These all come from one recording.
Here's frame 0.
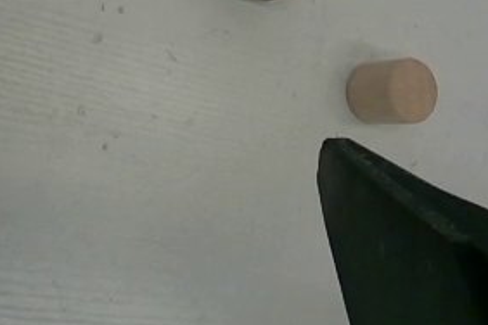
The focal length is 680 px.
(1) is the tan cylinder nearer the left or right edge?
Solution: Right.
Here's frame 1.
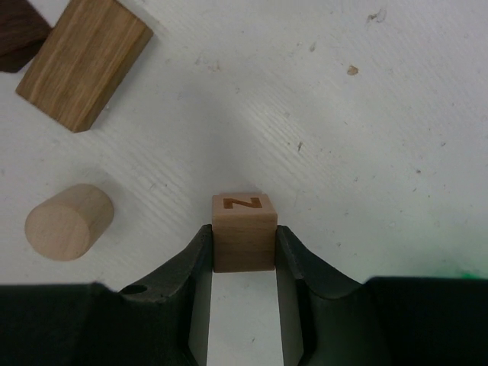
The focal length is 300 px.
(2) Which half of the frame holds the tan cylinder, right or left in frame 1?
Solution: Left.
